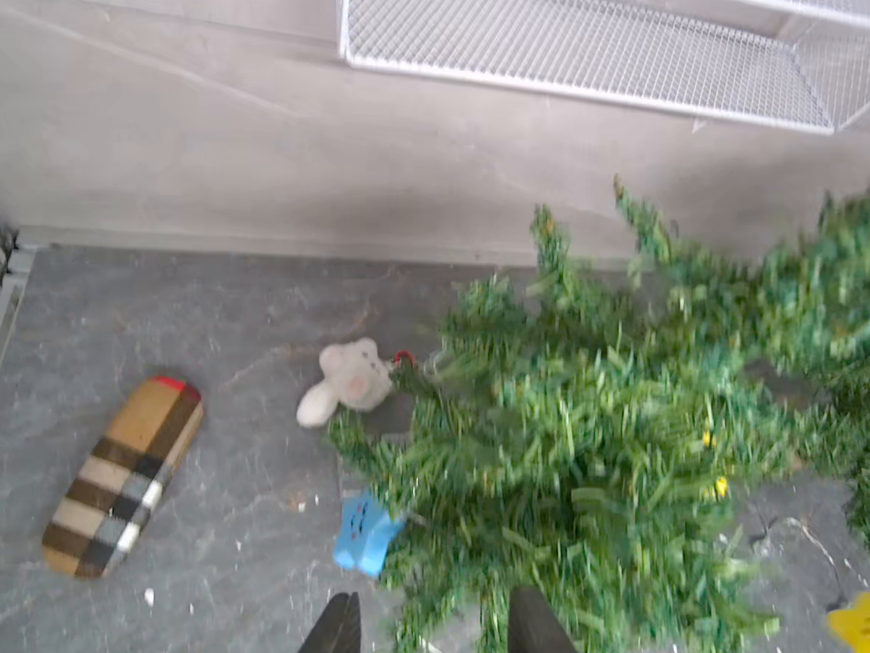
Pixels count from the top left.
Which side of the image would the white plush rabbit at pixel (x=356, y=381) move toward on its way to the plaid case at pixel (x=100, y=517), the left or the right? left
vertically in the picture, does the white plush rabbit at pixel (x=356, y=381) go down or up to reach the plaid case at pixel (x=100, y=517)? down
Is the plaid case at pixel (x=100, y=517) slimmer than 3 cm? no
